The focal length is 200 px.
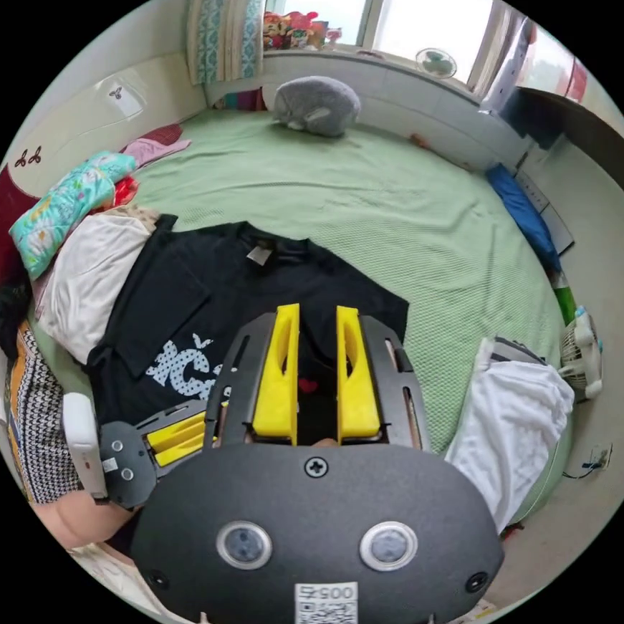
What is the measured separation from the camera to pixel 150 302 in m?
0.31

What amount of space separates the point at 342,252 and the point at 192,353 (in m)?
0.32

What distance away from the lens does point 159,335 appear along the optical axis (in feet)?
0.95

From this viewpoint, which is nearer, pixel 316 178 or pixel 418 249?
pixel 418 249

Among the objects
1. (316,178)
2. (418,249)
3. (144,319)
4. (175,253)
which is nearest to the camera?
(144,319)

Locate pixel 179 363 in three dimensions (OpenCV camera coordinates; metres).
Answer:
(-0.216, 0.082, 0.279)

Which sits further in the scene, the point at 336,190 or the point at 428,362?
the point at 336,190

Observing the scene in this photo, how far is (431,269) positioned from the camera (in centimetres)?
36.9

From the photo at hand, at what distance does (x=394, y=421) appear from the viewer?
0.192 feet

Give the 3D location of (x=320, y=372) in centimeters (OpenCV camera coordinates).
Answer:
(1.2, 8.5, 27.6)

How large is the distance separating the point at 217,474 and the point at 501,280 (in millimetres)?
656

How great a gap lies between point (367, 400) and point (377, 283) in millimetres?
308

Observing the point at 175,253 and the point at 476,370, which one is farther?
the point at 175,253

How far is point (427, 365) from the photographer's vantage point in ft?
0.93

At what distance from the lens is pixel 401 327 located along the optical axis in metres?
0.29

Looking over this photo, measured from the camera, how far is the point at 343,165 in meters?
0.57

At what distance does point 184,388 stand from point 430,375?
15.43 inches

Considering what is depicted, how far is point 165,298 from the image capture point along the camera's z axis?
1.033ft

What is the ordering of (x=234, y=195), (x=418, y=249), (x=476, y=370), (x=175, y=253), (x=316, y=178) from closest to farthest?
(x=476, y=370) → (x=175, y=253) → (x=418, y=249) → (x=234, y=195) → (x=316, y=178)

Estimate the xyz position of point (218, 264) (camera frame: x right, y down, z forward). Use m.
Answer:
(-0.175, -0.088, 0.347)

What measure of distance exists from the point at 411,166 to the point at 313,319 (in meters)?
0.79

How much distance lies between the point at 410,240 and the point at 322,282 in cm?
24.1

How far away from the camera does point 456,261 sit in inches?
15.31
